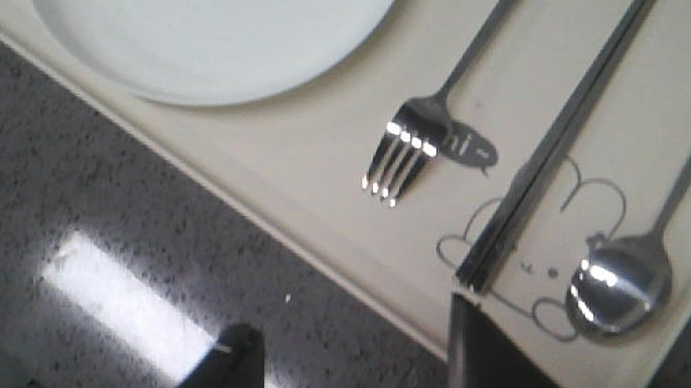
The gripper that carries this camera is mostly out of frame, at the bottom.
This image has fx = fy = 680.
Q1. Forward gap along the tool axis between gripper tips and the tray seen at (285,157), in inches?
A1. 8in.

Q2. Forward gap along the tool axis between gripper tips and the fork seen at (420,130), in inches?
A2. 7in.

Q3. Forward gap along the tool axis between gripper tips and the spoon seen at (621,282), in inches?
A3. 6in.

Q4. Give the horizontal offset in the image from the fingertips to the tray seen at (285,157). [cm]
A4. 3cm left.

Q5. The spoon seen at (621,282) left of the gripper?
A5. No.

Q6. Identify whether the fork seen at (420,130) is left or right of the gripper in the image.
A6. Right.

